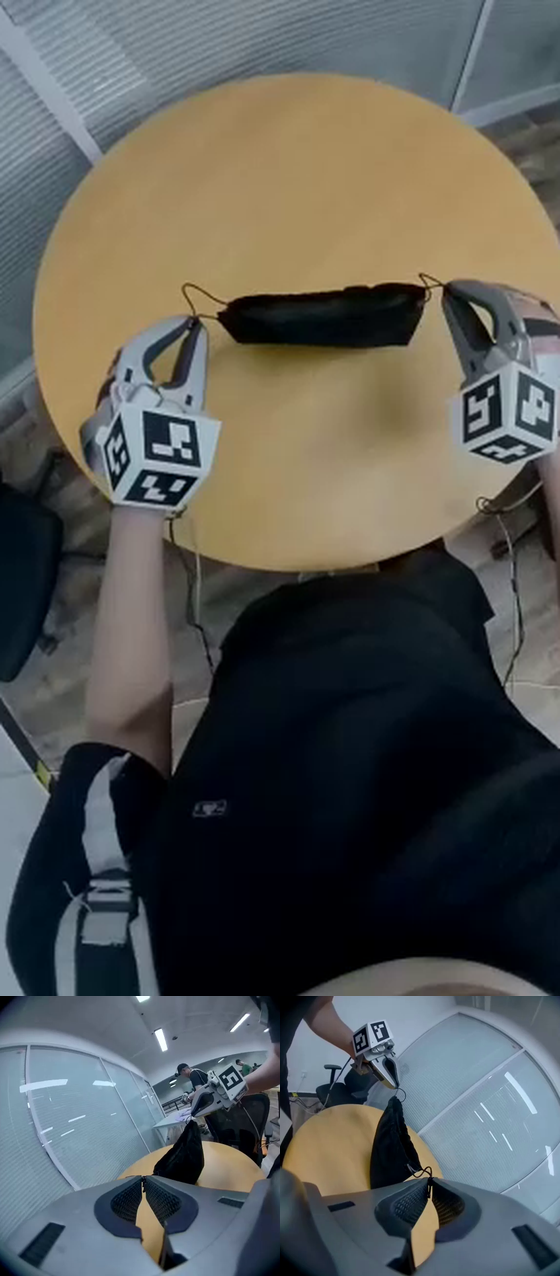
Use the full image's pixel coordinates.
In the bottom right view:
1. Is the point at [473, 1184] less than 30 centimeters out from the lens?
No.
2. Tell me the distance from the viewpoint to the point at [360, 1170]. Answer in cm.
Approximately 30.9 centimeters.
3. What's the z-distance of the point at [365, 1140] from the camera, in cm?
Approximately 41.4 centimeters.
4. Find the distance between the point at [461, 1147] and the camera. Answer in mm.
Approximately 743 millimeters.
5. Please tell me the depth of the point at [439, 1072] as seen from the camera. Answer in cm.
Approximately 75.0 centimeters.
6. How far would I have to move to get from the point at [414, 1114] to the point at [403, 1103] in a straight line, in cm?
Approximately 20.9 centimeters.
